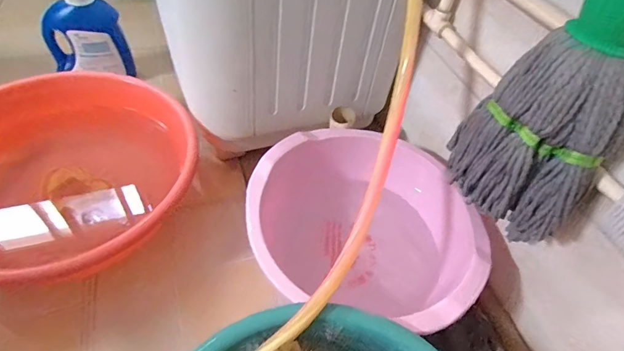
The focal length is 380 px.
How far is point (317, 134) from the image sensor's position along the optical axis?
0.724 meters

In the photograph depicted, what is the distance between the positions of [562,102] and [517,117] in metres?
0.056

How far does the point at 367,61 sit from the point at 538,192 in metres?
0.402

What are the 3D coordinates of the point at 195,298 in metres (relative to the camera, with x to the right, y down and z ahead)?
(-0.212, 0.223, 0.694)

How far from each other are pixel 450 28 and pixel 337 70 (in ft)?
0.691

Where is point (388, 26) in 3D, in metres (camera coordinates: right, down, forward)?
(0.140, -0.273, 0.690)

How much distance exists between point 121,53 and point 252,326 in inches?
32.45

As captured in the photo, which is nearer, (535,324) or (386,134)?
(386,134)

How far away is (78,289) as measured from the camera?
24.92 inches

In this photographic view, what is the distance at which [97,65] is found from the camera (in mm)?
922

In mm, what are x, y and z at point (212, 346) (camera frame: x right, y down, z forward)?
(-120, 206, 461)

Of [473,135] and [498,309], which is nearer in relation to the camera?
[473,135]

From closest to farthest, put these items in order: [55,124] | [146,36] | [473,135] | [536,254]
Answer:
[473,135], [536,254], [55,124], [146,36]

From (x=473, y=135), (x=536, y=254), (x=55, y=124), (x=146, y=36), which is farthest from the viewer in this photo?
(x=146, y=36)

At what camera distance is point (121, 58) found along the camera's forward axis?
3.199 ft

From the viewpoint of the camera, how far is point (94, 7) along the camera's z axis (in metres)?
0.868

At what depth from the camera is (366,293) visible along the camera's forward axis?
713mm

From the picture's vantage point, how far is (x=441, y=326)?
1.722 ft

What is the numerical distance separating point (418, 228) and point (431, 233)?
32 mm

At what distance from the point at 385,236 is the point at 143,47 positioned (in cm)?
118.6

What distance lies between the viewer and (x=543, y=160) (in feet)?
1.488

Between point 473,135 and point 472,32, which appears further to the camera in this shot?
point 472,32

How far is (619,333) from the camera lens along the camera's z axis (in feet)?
1.700
